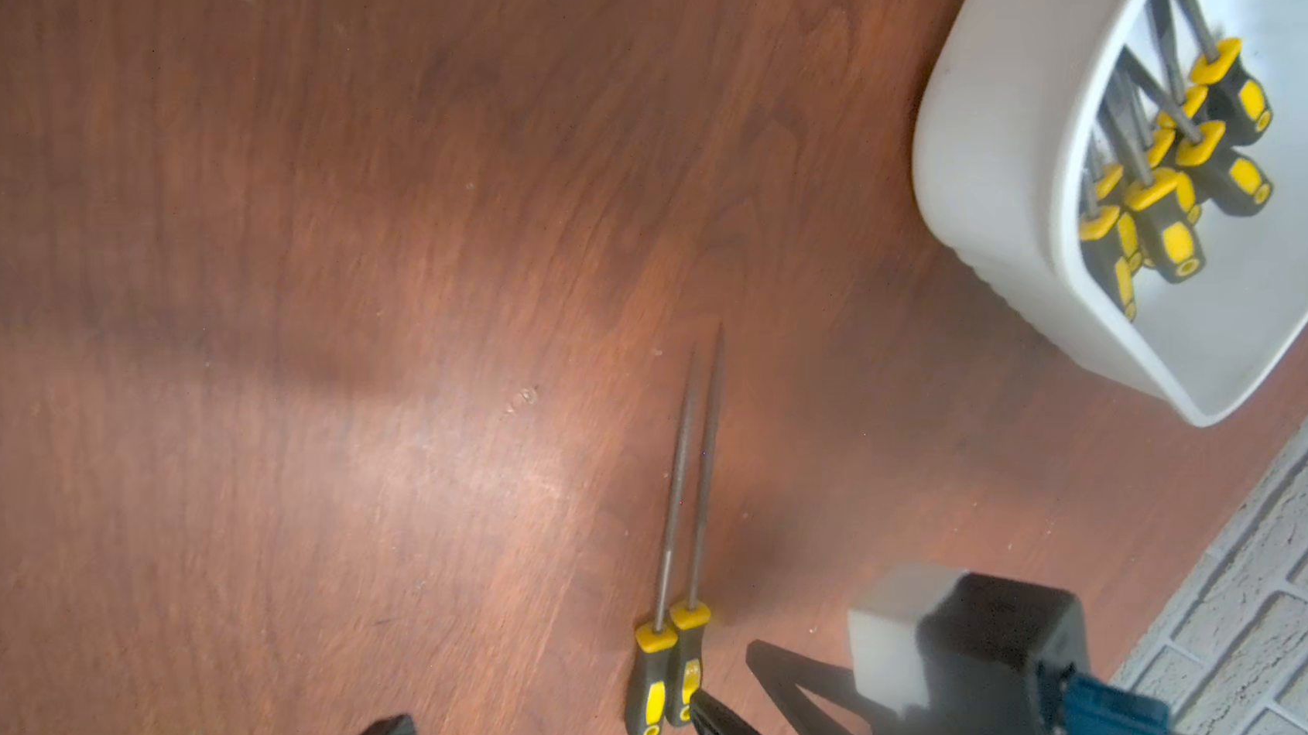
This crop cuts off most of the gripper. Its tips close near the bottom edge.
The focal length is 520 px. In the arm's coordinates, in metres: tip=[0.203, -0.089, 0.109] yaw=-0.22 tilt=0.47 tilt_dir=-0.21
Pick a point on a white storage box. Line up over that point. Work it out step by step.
White storage box: pixel (1006, 234)
Where the gripper would land: (529, 471)
Offset right in the picture ≈ 0.145 m
Offset up in the picture ≈ 0.068 m
Picture right, in the arm's axes = (cos(yaw), sin(yaw)) = (cos(-0.22), sin(-0.22)) = (0.976, -0.218)
Picture up, in the arm's axes = (-sin(yaw), cos(yaw)) = (0.218, 0.976)
Move = offset right * picture right + offset up * picture up = 0.145 * (0.976, -0.218) + 0.068 * (0.218, 0.976) = (0.156, 0.035) m
Target = tip + move = (0.203, -0.089) + (0.156, 0.035) = (0.359, -0.054) m
Length of the move = sqrt(0.156^2 + 0.035^2) = 0.160 m
Lined up already (within 0.02 m)? 0.160 >= 0.02, so no
